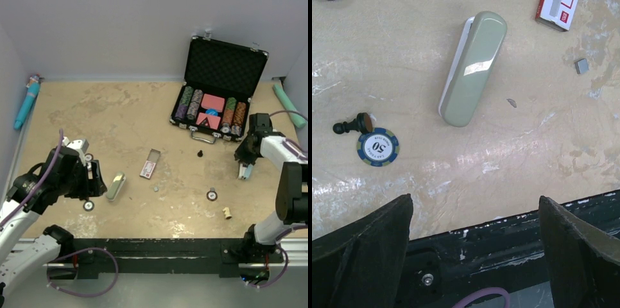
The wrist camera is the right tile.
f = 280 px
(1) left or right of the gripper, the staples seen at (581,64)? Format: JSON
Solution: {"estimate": "right"}
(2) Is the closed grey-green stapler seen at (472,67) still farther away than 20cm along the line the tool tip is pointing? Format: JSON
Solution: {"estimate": false}
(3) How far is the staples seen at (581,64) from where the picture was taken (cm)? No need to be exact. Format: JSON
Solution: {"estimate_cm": 32}
